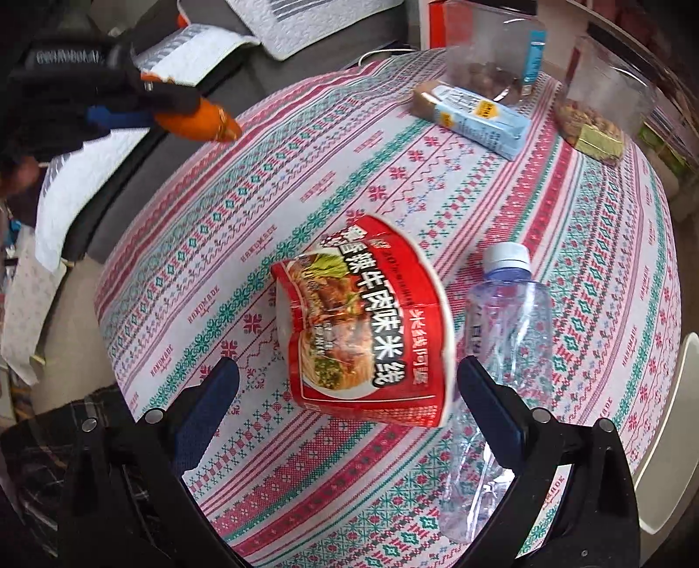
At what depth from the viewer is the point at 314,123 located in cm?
27.7

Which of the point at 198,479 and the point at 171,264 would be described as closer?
the point at 198,479

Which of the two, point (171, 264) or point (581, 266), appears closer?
point (581, 266)

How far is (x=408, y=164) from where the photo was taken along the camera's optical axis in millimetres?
229

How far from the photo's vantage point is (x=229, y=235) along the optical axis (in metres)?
0.240

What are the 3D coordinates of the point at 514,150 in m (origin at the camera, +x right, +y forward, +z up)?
(0.157, 0.199, 0.129)

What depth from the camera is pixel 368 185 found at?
0.748 feet

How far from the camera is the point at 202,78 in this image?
34.0cm

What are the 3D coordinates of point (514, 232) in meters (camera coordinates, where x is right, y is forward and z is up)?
(0.136, 0.189, 0.043)

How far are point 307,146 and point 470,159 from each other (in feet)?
0.560

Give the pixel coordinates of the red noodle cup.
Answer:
(367, 323)

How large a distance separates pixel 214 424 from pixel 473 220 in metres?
0.219

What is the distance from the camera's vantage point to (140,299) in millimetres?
237

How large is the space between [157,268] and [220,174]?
5.23 inches

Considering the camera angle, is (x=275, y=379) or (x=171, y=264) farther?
(x=171, y=264)

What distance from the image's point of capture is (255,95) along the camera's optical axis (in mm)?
526

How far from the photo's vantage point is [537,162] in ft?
0.683

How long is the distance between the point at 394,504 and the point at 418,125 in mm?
345
